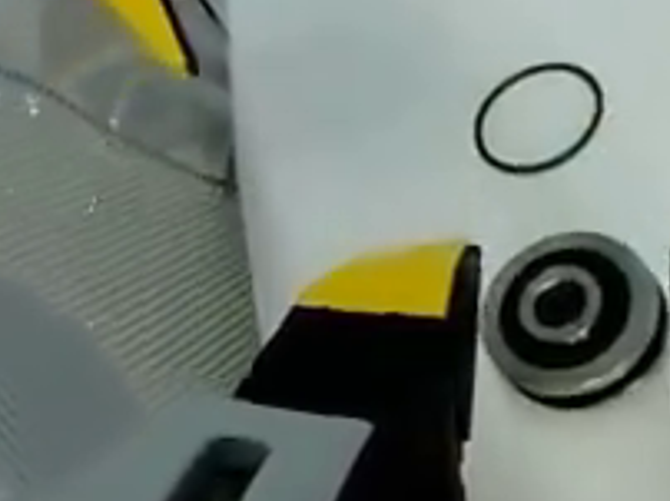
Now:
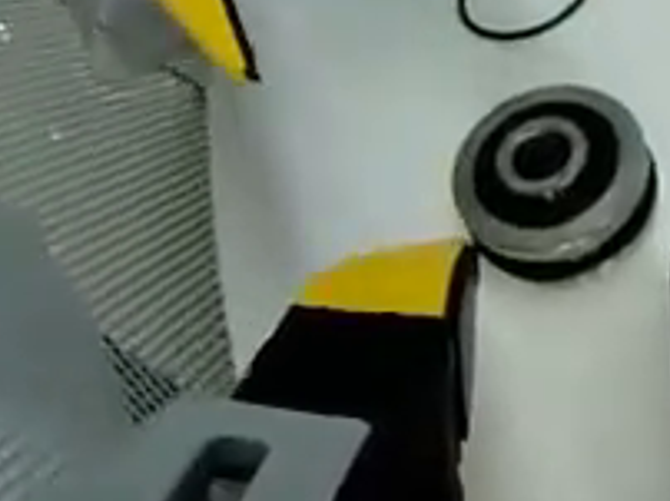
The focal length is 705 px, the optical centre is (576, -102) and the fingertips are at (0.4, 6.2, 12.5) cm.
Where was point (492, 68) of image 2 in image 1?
[508, 197]
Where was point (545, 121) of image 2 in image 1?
[562, 270]
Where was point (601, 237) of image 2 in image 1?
[617, 374]
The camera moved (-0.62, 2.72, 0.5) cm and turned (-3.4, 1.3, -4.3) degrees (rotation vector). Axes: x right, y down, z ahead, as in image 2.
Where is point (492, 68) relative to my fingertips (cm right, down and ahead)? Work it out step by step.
In image 1: (508, 197)
Lens distortion: too large to triangulate
Depth ≈ 18.8 cm
Right of the camera = (x - centre x) * depth / focal length = (492 - 576) * 18.8 / 705 = -2.2 cm
Down from the camera = (y - centre y) * depth / focal length = (68 - (-102)) * 18.8 / 705 = 4.5 cm
Offset = (right, down, depth) - fingertips = (-2.2, 4.5, 18.8) - (0.4, 6.2, 12.5) = (-2.6, -1.7, 6.3) cm
Between the fingers? no
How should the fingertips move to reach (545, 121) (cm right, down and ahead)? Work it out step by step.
In image 1: (562, 270)
Lens distortion: too large to triangulate
Depth ≈ 14.2 cm
Right of the camera = (x - centre x) * depth / focal length = (545 - 576) * 14.2 / 705 = -0.6 cm
Down from the camera = (y - centre y) * depth / focal length = (121 - (-102)) * 14.2 / 705 = 4.5 cm
Offset = (right, down, depth) - fingertips = (-0.6, 4.5, 14.2) - (0.4, 6.2, 12.5) = (-1.0, -1.7, 1.7) cm
Between the fingers? no
